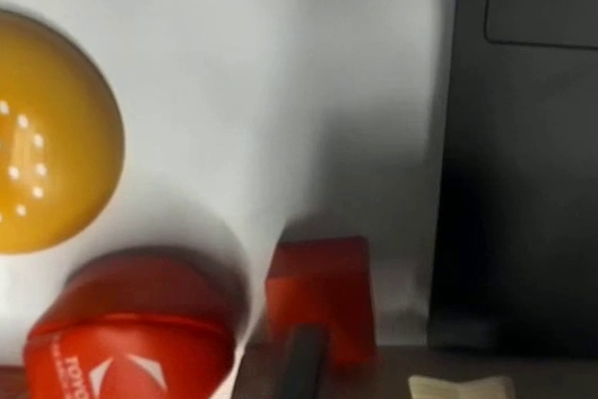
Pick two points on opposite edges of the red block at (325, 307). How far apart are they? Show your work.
True size ≈ 3.1 cm
Opposite edges: (264, 312), (374, 304)
Size in pixels = √((374 - 264)² + (312 - 304)²) = 110 px
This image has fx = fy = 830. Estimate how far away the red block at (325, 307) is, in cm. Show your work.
Distance from the camera = focal length · true size / size in pixels = 830 · 3.1 / 110 = 23.4 cm
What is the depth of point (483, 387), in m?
0.245
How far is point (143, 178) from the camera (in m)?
0.246
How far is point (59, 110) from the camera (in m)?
0.224
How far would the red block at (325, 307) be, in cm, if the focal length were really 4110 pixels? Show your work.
Distance from the camera = focal length · true size / size in pixels = 4110 · 3.1 / 110 = 115.8 cm
